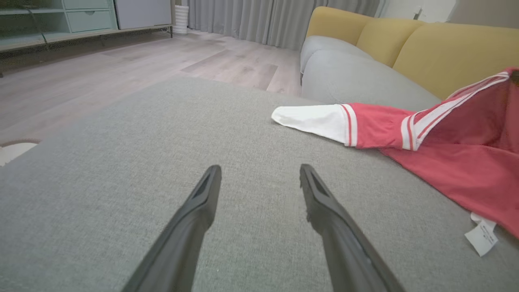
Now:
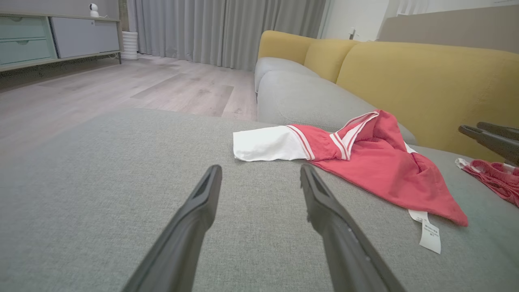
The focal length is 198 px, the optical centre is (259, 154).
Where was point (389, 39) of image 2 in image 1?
[462, 21]
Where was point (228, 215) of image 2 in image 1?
[284, 182]
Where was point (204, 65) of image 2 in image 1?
[250, 42]
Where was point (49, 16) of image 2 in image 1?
out of view
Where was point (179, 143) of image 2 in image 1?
[236, 112]
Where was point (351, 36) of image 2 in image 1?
[416, 16]
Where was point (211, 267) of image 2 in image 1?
[269, 224]
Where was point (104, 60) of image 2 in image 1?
[157, 33]
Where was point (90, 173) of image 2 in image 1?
[160, 130]
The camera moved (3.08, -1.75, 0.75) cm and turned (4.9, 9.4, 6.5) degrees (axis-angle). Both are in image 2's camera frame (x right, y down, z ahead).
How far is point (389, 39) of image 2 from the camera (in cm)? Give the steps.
Same point in image 1: (462, 21)
Lens distortion: too large to triangulate
Depth by eye: about 148.6 cm
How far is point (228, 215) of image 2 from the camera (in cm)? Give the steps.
Same point in image 1: (284, 182)
Lens distortion: small
Without the rotation = (284, 182) rotated by (-4.9, -9.4, -6.5) degrees = (256, 198)
Parallax in x = 256 - 228 = 28 px
Pixels from centre = 256 - 259 = -3 px
Depth = (focal length * move right - pixels from centre * move ahead) / parallax = (198 * 3.08 - (-3) * 0.75) / 28 = (609.84 - (-2.25)) / 28 = 612.09 / 28 = 21.9 cm
